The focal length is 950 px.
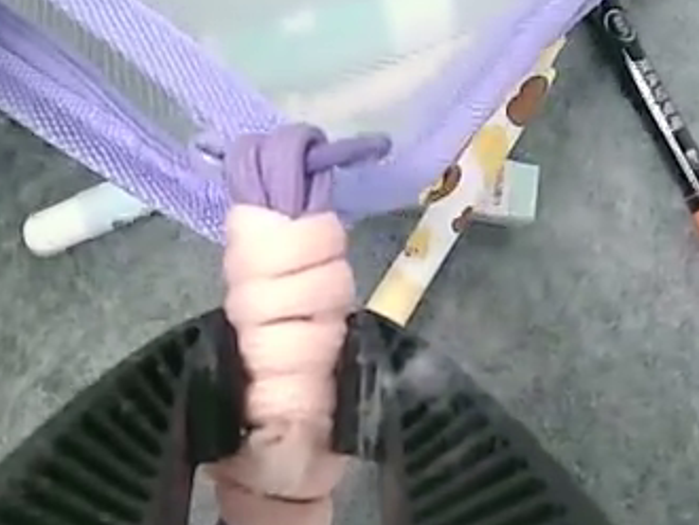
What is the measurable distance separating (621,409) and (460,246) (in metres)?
0.062

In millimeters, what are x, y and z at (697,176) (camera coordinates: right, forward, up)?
(101, 274, 25)

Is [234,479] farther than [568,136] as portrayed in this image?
No

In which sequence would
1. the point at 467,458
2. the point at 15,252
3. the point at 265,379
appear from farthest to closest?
the point at 15,252 → the point at 265,379 → the point at 467,458

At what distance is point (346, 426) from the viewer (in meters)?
0.125

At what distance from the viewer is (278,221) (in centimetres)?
13.1

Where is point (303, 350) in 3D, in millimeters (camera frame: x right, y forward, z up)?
(-6, 128, -12)

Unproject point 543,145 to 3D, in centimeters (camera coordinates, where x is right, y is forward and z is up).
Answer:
(5.7, 27.9, 3.5)

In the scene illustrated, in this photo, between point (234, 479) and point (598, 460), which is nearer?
point (234, 479)

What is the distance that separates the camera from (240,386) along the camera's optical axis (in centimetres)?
12.9

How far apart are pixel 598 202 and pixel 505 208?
0.037m

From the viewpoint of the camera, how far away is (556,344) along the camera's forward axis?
26.6 centimetres

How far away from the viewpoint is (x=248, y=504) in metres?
0.130

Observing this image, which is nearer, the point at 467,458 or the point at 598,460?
the point at 467,458

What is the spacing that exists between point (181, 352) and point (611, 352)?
0.174m

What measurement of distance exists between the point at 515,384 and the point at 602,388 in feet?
0.081

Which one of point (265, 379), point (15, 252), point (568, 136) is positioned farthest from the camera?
point (568, 136)

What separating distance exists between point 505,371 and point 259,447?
145 millimetres

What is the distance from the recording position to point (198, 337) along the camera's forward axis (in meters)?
0.127

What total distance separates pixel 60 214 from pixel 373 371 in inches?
5.79

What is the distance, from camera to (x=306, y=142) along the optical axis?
13.1 cm

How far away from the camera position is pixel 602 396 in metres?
0.265

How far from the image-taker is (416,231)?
0.246 metres
